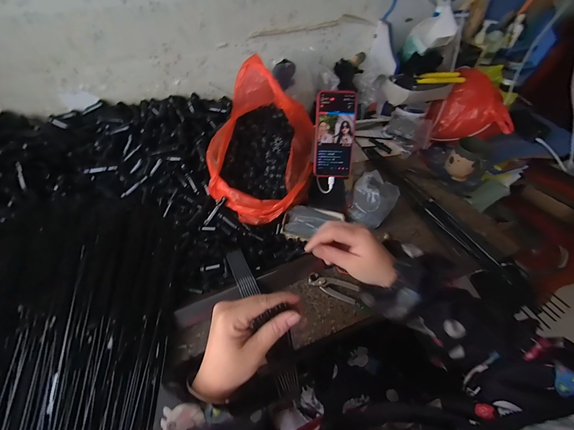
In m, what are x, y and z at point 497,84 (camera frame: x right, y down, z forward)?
(0.707, -0.438, 0.870)

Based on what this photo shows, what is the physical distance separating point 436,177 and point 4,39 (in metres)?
1.002

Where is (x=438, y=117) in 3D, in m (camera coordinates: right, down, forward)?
(0.476, -0.308, 0.814)

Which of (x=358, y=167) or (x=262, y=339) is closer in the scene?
(x=262, y=339)

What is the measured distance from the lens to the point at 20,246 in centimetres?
44.4

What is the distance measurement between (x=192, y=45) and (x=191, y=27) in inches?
1.43

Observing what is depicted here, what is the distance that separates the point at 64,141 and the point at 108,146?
108mm

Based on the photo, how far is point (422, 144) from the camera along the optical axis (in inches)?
30.46

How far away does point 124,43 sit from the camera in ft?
1.896

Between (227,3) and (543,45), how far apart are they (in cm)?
110.3

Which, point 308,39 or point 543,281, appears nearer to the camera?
point 308,39

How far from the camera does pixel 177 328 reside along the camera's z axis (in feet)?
1.422

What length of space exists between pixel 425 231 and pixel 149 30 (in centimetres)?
76.4

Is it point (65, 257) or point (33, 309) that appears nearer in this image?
point (33, 309)

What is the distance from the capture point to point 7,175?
0.529m

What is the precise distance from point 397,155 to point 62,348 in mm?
831

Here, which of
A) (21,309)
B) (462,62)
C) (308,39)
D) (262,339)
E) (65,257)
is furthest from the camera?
(462,62)

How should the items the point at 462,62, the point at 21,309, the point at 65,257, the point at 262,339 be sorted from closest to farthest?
the point at 262,339 < the point at 21,309 < the point at 65,257 < the point at 462,62

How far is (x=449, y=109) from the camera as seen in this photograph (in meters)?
0.782

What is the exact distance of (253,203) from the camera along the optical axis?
1.672ft

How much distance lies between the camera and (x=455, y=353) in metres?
0.320

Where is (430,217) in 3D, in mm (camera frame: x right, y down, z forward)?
(333, 5, 600)

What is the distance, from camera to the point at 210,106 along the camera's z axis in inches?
27.61
